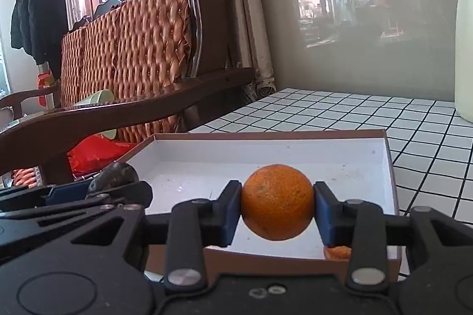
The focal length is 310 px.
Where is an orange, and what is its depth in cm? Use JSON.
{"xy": [277, 195], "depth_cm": 12.1}
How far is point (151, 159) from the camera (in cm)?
42.5
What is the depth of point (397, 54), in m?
0.612
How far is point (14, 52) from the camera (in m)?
1.969
